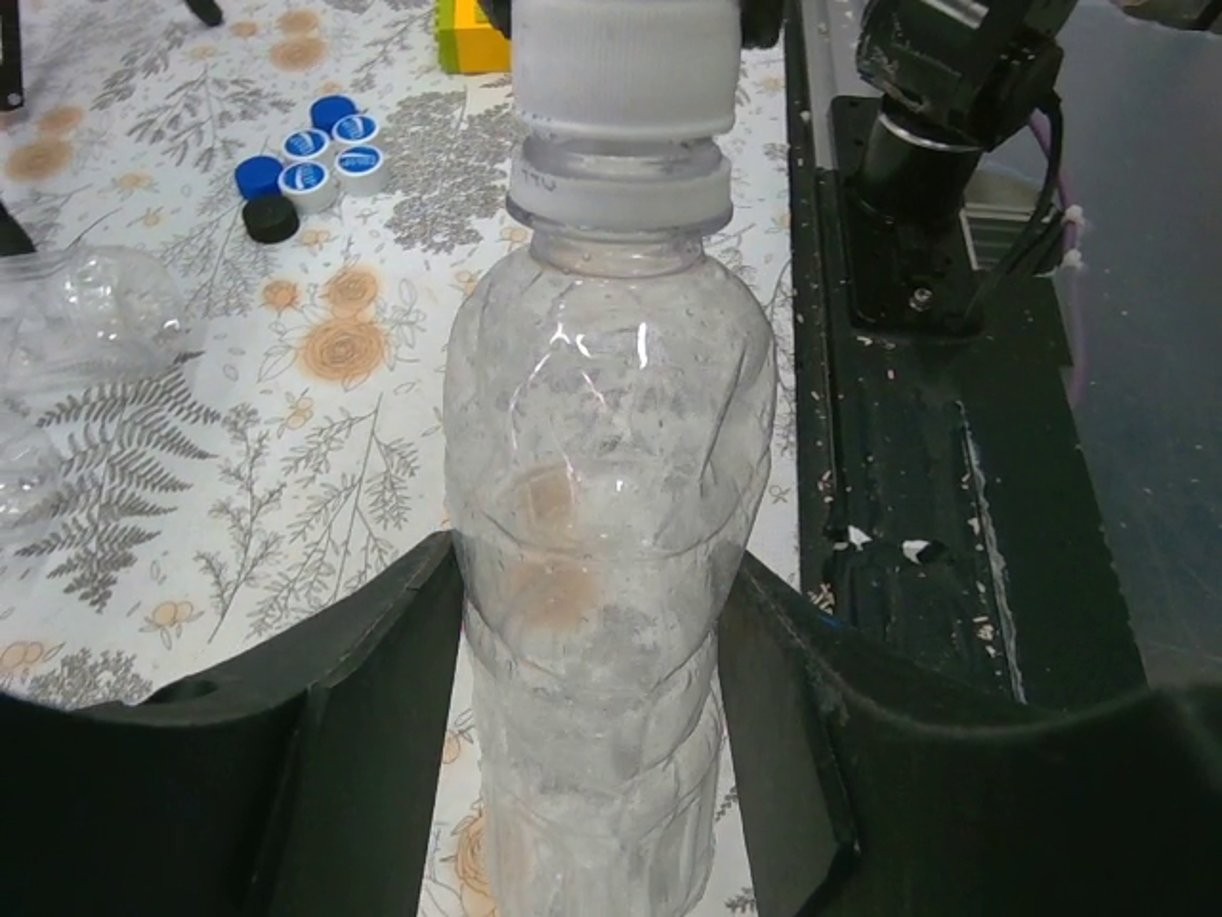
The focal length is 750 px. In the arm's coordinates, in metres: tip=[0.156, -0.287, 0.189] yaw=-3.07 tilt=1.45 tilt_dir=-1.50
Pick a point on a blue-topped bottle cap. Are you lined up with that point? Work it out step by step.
Blue-topped bottle cap: pixel (358, 128)
Where the gripper would land if lowered straight down: (589, 556)
Error right in the image: about -0.149 m
Error up in the image: about 0.362 m
Image right, in the arm's axes = (cos(yaw), sin(yaw)) = (cos(-3.07), sin(-3.07)) = (-0.997, -0.072)
Image up, in the arm's axes = (-sin(yaw), cos(yaw)) = (0.072, -0.997)
Move = error right * image right + error up * image up = -0.149 * (-0.997, -0.072) + 0.362 * (0.072, -0.997) = (0.175, -0.350) m
New position = tip + move = (0.156, -0.287) + (0.175, -0.350) = (0.331, -0.637) m
Length of the move = sqrt(0.175^2 + (-0.350)^2) = 0.391 m
Lined up (within 0.02 m)? 0.391 >= 0.02, so no
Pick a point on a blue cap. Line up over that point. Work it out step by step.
Blue cap: pixel (256, 176)
Where the gripper would land if lowered straight down: (589, 556)
Error right in the image: about -0.202 m
Error up in the image: about 0.316 m
Image right, in the arm's axes = (cos(yaw), sin(yaw)) = (cos(-3.07), sin(-3.07)) = (-0.997, -0.072)
Image up, in the arm's axes = (-sin(yaw), cos(yaw)) = (0.072, -0.997)
Move = error right * image right + error up * image up = -0.202 * (-0.997, -0.072) + 0.316 * (0.072, -0.997) = (0.224, -0.301) m
New position = tip + move = (0.156, -0.287) + (0.224, -0.301) = (0.380, -0.588) m
Length of the move = sqrt(0.224^2 + (-0.301)^2) = 0.375 m
Lined up to begin with (within 0.02 m)? 0.375 >= 0.02, so no
